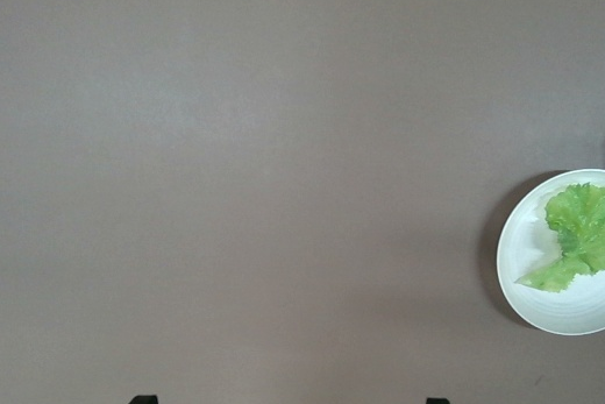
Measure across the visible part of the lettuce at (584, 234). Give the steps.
Physical span ≈ 14.4 cm
Edges: (564, 289), (602, 186)
Span in the image = √((602 − 564)² + (289 − 186)²) = 110 px
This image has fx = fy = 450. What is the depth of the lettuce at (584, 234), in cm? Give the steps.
Depth = focal length × physical span ÷ span in the image = 450 × 14.4 ÷ 110 = 58.9 cm
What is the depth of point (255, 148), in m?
0.60
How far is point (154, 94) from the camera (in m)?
0.59
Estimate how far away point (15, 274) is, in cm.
63.8
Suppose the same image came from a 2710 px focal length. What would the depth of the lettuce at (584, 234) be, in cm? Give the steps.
Depth = focal length × physical span ÷ span in the image = 2710 × 14.4 ÷ 110 = 354.8 cm
